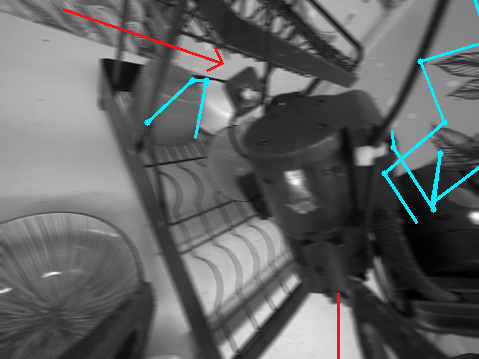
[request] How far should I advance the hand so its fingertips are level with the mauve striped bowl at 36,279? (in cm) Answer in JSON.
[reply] {"estimate_cm": 4.6}
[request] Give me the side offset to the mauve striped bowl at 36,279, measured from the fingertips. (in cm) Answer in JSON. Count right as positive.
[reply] {"right_cm": -16.5}
